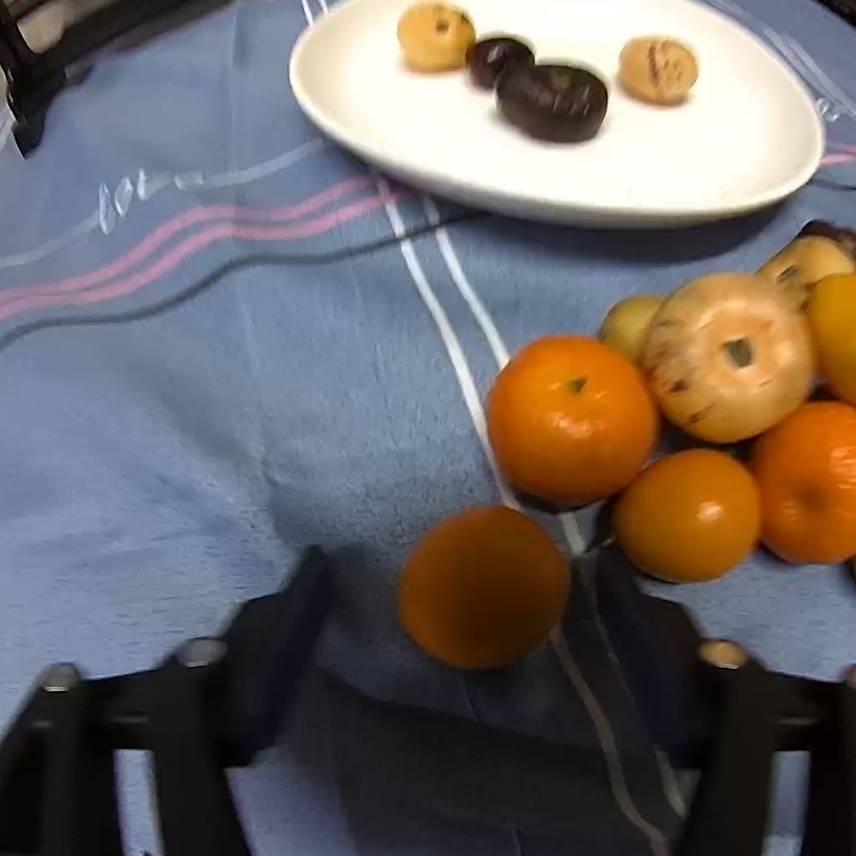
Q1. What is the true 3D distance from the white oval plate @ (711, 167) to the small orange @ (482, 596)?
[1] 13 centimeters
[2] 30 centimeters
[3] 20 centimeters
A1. 3

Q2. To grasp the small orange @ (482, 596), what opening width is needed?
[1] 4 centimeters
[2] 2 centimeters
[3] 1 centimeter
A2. 1

